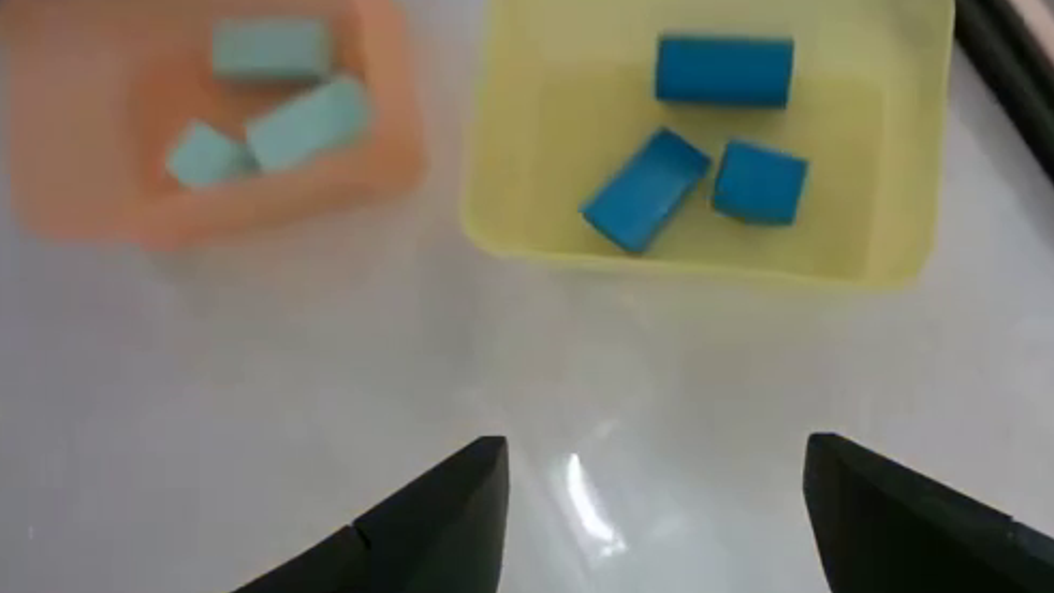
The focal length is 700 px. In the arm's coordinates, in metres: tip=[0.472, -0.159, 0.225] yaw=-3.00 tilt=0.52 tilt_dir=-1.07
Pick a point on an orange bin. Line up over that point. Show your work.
Orange bin: at (99, 35)
Spot straight below the gripper: (728, 455)
Offset right in the image ≈ -0.313 m
Offset up in the image ≈ 0.213 m
Image right, in the arm's axes = (cos(yaw), sin(yaw)) = (cos(-3.00), sin(-3.00)) = (-0.990, -0.141)
Image up, in the arm's axes = (-sin(yaw), cos(yaw)) = (0.141, -0.990)
Move = offset right * image right + offset up * image up = -0.313 * (-0.990, -0.141) + 0.213 * (0.141, -0.990) = (0.340, -0.167) m
Target = tip + move = (0.472, -0.159) + (0.340, -0.167) = (0.812, -0.326) m
Length of the move = sqrt(0.340^2 + (-0.167)^2) = 0.379 m
Lined up before the move (within 0.02 m)? 0.379 >= 0.02, so no
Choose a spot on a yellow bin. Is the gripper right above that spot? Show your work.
Yellow bin: at (572, 112)
Spot straight below the gripper: (728, 455)
Offset right in the image ≈ -0.073 m
Offset up in the image ≈ 0.170 m
Image right, in the arm's axes = (cos(yaw), sin(yaw)) = (cos(-3.00), sin(-3.00)) = (-0.990, -0.141)
Image up, in the arm's axes = (-sin(yaw), cos(yaw)) = (0.141, -0.990)
Move = offset right * image right + offset up * image up = -0.073 * (-0.990, -0.141) + 0.170 * (0.141, -0.990) = (0.096, -0.158) m
Target = tip + move = (0.472, -0.159) + (0.096, -0.158) = (0.568, -0.317) m
Length of the move = sqrt(0.096^2 + (-0.158)^2) = 0.185 m
Lined up (within 0.02 m)? 0.185 >= 0.02, so no
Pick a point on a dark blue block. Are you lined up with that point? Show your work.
Dark blue block: at (627, 209)
Spot straight below the gripper: (728, 455)
Offset right in the image ≈ -0.042 m
Offset up in the image ≈ 0.113 m
Image right, in the arm's axes = (cos(yaw), sin(yaw)) = (cos(-3.00), sin(-3.00)) = (-0.990, -0.141)
Image up, in the arm's axes = (-sin(yaw), cos(yaw)) = (0.141, -0.990)
Move = offset right * image right + offset up * image up = -0.042 * (-0.990, -0.141) + 0.113 * (0.141, -0.990) = (0.058, -0.106) m
Target = tip + move = (0.472, -0.159) + (0.058, -0.106) = (0.530, -0.265) m
Length of the move = sqrt(0.058^2 + (-0.106)^2) = 0.121 m
Lined up (within 0.02 m)? 0.121 >= 0.02, so no
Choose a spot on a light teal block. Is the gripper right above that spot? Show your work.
Light teal block: at (265, 48)
Spot straight below the gripper: (728, 455)
Offset right in the image ≈ -0.233 m
Offset up in the image ≈ 0.210 m
Image right, in the arm's axes = (cos(yaw), sin(yaw)) = (cos(-3.00), sin(-3.00)) = (-0.990, -0.141)
Image up, in the arm's axes = (-sin(yaw), cos(yaw)) = (0.141, -0.990)
Move = offset right * image right + offset up * image up = -0.233 * (-0.990, -0.141) + 0.210 * (0.141, -0.990) = (0.260, -0.175) m
Target = tip + move = (0.472, -0.159) + (0.260, -0.175) = (0.732, -0.334) m
Length of the move = sqrt(0.260^2 + (-0.175)^2) = 0.313 m
Lined up (within 0.02 m)? 0.313 >= 0.02, so no
